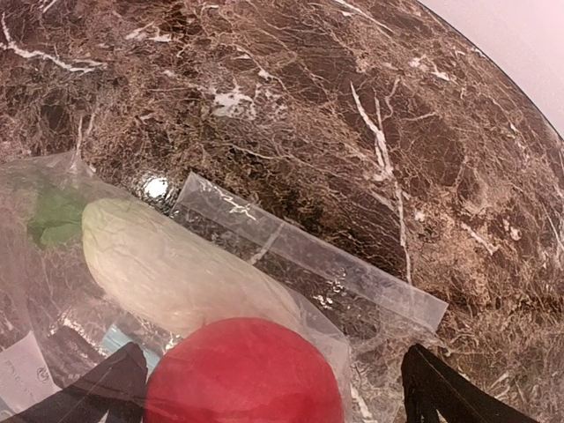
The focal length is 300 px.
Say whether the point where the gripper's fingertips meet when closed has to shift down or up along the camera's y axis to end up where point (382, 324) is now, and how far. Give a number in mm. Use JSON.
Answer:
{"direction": "down", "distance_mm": 23}

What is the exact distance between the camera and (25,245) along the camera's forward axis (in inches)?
6.75

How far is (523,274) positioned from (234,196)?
0.838 ft

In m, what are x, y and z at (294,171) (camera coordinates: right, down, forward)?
(0.014, -0.027, 0.199)

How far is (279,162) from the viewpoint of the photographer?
199 mm

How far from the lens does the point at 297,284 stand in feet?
0.608

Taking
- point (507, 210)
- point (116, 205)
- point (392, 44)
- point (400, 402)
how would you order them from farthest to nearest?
point (392, 44)
point (507, 210)
point (400, 402)
point (116, 205)

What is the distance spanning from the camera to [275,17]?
0.225m

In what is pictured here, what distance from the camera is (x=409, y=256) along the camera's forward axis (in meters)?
0.195

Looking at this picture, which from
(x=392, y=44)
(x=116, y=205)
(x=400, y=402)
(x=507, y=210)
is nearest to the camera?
(x=116, y=205)

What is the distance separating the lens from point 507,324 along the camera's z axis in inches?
7.55

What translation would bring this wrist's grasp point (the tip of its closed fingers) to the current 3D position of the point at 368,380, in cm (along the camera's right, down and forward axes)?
(6.4, 6.2, 8.3)

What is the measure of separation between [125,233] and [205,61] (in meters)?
0.150

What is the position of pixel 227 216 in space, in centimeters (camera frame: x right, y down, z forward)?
(-2.9, 0.3, 18.9)

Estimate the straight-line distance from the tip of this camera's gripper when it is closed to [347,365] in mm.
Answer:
108

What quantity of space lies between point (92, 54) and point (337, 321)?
287mm

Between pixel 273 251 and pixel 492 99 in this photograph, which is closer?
pixel 273 251

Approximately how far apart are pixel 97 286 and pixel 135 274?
0.239 ft

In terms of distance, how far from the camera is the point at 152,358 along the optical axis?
166mm

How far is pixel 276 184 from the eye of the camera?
0.644 ft

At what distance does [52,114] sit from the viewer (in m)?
0.192

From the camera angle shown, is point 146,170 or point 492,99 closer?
point 146,170

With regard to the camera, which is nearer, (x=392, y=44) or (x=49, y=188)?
(x=49, y=188)

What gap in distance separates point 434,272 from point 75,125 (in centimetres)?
29.1

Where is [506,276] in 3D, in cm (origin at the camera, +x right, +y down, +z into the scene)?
(19.7, 5.4, 20.0)

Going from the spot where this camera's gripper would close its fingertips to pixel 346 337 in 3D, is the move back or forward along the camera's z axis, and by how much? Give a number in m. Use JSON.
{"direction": "forward", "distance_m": 0.088}

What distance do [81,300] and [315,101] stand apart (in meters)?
0.217
